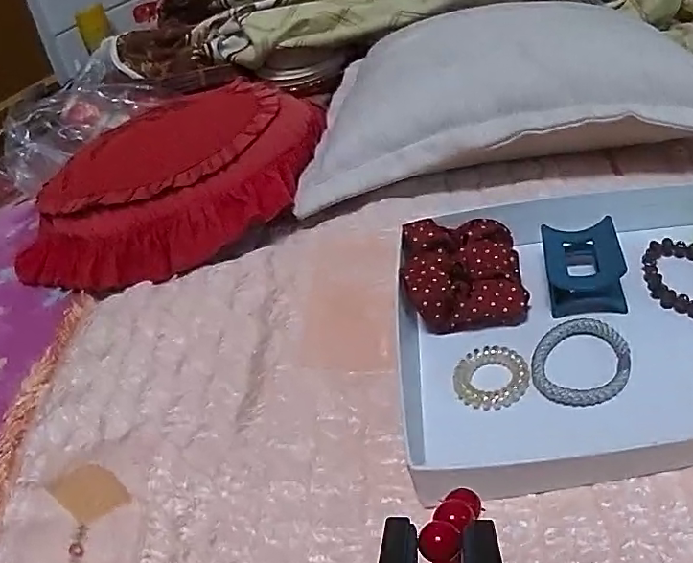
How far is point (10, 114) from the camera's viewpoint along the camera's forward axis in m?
0.82

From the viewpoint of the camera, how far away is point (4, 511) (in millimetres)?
339

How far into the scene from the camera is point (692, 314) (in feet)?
1.01

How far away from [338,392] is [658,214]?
25.8 centimetres

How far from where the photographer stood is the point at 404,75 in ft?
1.65

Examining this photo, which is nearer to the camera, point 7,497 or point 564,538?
point 564,538

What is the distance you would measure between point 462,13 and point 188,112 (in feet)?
0.97

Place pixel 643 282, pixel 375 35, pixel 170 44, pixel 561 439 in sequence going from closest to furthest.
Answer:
pixel 561 439 → pixel 643 282 → pixel 375 35 → pixel 170 44

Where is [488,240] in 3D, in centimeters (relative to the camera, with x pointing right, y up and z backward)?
(9.2, 2.9, -38.2)

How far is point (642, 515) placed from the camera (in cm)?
22.4

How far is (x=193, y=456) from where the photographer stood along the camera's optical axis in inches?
12.99

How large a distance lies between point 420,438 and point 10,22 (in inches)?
52.50

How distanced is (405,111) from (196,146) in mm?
192

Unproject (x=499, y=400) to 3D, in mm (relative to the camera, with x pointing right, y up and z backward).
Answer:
(80, -61, -297)

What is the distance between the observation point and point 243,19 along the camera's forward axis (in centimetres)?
87.5

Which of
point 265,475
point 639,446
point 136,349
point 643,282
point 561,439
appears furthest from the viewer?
point 136,349

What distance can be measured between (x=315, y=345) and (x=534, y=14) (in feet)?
1.24

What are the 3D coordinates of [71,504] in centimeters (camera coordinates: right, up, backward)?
(-17.9, -13.0, -32.6)

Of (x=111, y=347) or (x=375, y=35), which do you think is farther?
(x=375, y=35)

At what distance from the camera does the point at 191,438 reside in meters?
0.34

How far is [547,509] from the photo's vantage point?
242mm

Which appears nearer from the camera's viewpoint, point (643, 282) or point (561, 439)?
point (561, 439)

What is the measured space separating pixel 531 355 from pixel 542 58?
0.883 ft
